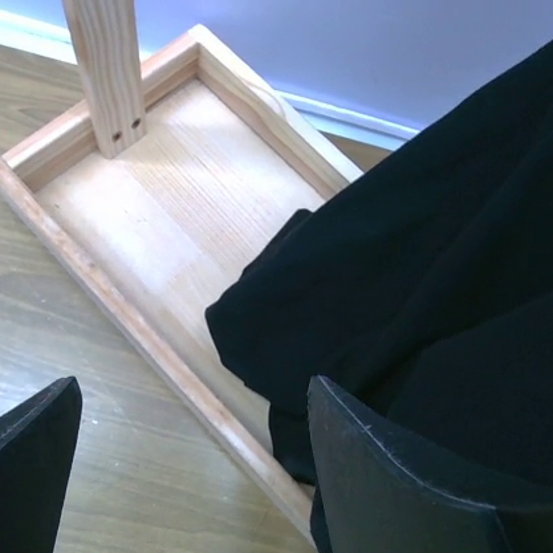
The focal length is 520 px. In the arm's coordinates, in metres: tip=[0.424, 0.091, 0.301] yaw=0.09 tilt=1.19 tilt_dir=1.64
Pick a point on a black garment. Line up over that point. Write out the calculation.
Black garment: pixel (458, 288)
Going straight down, the gripper lands at: (186, 457)
Offset right in the image ≈ 0.115 m
Offset up in the image ≈ 0.055 m
Image right, in the arm's axes = (cos(yaw), sin(yaw)) = (cos(0.09), sin(0.09)) = (0.996, 0.090)
Image up, in the arm's axes = (-sin(yaw), cos(yaw)) = (-0.090, 0.996)
Move = offset right × image right + offset up × image up = 0.115 × (0.996, 0.090) + 0.055 × (-0.090, 0.996) = (0.110, 0.065) m
New position = tip + move = (0.424, 0.091) + (0.110, 0.065) = (0.534, 0.156) m
Distance to move = √(0.110² + 0.065²) = 0.128 m
Lined up already (within 0.02 m)? 0.128 ≥ 0.02, so no
